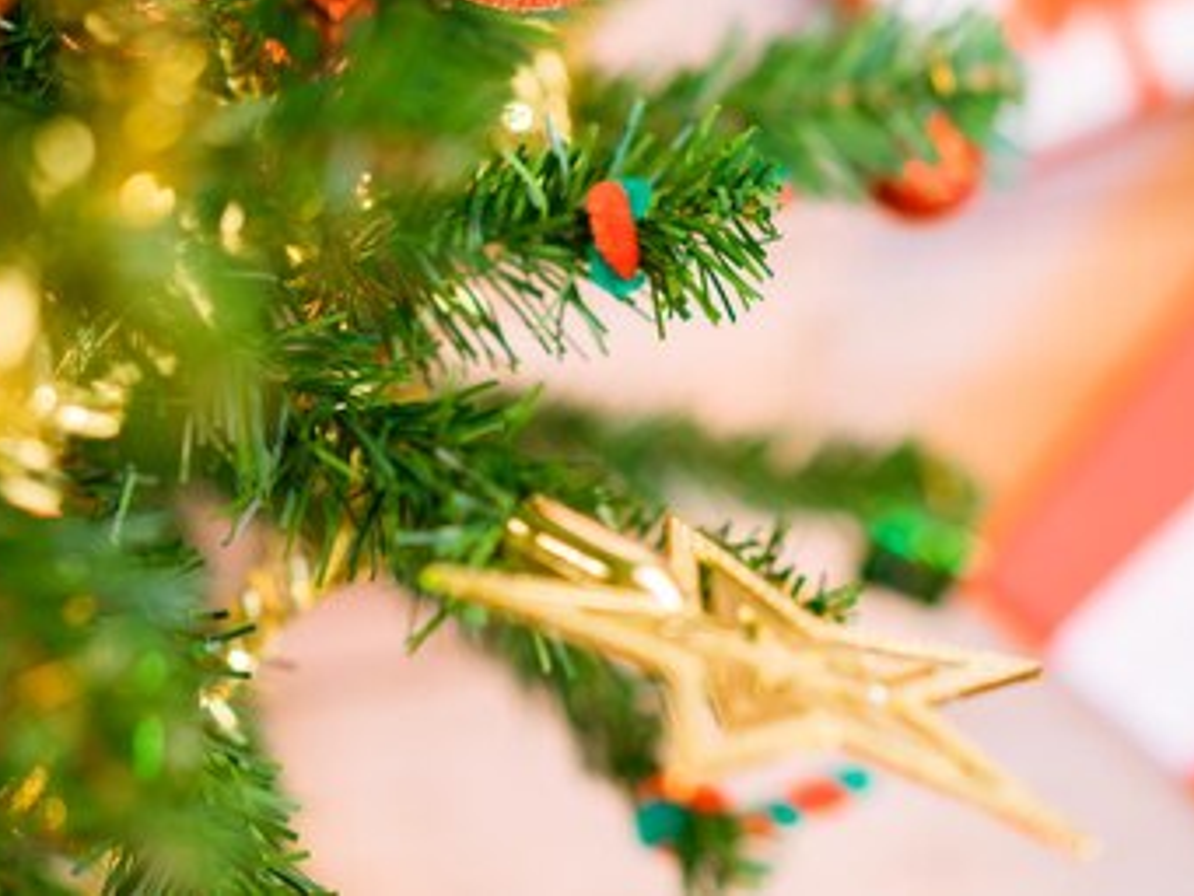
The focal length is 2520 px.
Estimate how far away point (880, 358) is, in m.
0.668
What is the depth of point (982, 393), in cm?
66.7
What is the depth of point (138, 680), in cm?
34.0
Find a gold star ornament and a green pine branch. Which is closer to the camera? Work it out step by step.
Gold star ornament: pixel (747, 663), depth ≈ 34.4 cm
Green pine branch: pixel (838, 96), depth ≈ 49.3 cm
Compare the depths: 34.4 < 49.3
Closer to the camera: gold star ornament
